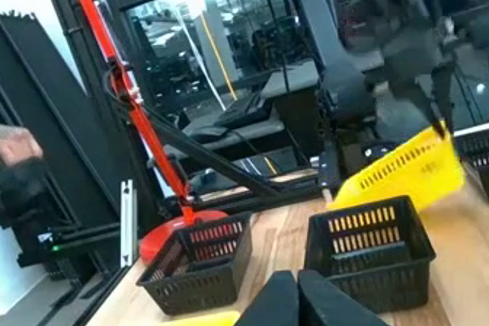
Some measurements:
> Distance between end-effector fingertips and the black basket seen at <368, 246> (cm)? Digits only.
42.6
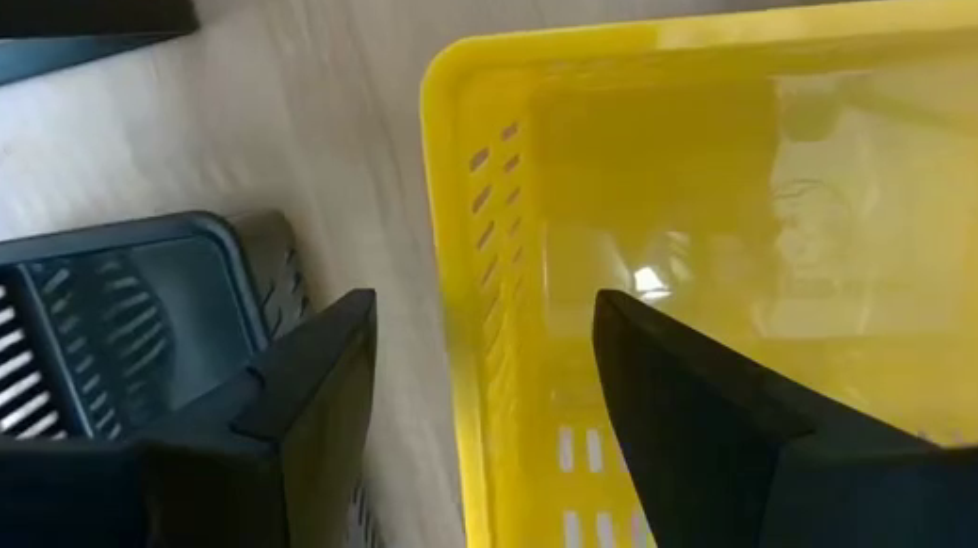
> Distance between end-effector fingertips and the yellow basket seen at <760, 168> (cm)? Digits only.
7.5
